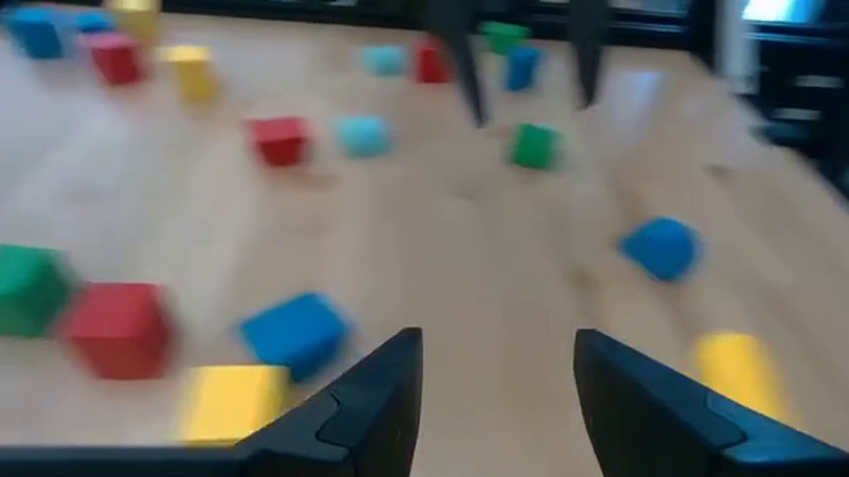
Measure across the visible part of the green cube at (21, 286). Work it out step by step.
True size ≈ 4.0 cm
Endpoints: (18, 336), (25, 246)
Size in pixels = √((25 - 18)² + (336 - 246)²) = 90 px
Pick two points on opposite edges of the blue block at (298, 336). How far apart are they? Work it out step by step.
True size ≈ 3.3 cm
Endpoints: (277, 306), (320, 367)
Size in pixels = √((320 - 277)² + (367 - 306)²) = 75 px
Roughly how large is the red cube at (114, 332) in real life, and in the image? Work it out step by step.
True size ≈ 4.0 cm
Endpoints: (114, 284), (114, 379)
Size in pixels = 379 - 284 = 95 px
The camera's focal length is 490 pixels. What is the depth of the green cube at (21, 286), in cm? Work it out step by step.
Depth = focal length × true size / size in pixels = 490 × 4.0 / 90 = 21.8 cm
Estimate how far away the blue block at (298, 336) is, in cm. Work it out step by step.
Depth = focal length × true size / size in pixels = 490 × 3.3 / 75 = 21.6 cm
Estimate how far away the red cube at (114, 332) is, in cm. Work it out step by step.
Depth = focal length × true size / size in pixels = 490 × 4.0 / 95 = 20.6 cm
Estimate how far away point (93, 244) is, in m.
0.262
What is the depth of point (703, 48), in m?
0.556
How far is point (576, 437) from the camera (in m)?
0.208
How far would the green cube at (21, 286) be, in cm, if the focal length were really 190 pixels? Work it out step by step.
Depth = focal length × true size / size in pixels = 190 × 4.0 / 90 = 8.4 cm
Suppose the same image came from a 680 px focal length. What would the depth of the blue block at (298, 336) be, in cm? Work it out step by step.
Depth = focal length × true size / size in pixels = 680 × 3.3 / 75 = 29.9 cm
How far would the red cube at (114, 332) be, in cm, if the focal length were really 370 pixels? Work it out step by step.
Depth = focal length × true size / size in pixels = 370 × 4.0 / 95 = 15.6 cm
